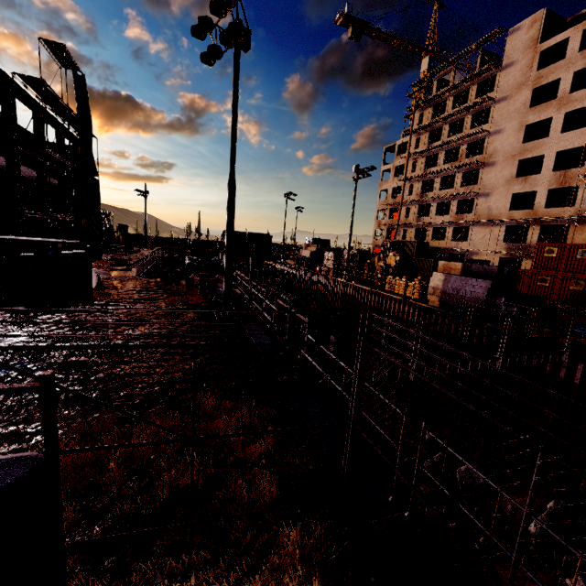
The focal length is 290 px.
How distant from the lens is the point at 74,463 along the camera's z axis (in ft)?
13.8

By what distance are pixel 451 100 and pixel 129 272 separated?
5228 cm

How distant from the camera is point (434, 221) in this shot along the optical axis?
48531 millimetres

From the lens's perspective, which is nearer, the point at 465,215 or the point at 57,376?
the point at 57,376

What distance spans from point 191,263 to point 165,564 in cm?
1587

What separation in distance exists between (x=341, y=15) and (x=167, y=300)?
70.4 metres

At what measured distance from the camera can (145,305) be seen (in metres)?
14.2

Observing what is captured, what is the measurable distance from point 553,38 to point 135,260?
2115 inches

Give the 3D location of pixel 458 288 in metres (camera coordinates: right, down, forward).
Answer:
(10.06, -0.25, 17.83)

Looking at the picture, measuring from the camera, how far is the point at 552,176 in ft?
108

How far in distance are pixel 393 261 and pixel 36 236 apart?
3480cm

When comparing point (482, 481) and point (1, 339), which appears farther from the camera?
point (482, 481)

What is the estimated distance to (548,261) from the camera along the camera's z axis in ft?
87.0

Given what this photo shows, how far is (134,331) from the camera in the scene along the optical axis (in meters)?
10.3

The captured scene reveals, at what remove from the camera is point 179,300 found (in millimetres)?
15016

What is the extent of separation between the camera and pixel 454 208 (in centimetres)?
4494

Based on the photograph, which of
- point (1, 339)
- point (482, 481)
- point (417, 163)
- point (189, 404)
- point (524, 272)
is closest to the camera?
point (189, 404)

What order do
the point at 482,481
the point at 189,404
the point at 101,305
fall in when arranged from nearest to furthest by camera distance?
the point at 189,404 < the point at 101,305 < the point at 482,481

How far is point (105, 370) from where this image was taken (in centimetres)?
720

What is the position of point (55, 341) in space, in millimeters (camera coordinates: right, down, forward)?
(-7089, 1462, 8742)

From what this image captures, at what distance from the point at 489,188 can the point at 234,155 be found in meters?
41.4

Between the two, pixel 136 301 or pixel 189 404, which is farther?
pixel 136 301

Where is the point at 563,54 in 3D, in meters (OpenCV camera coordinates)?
(32.58, -28.72, 35.28)
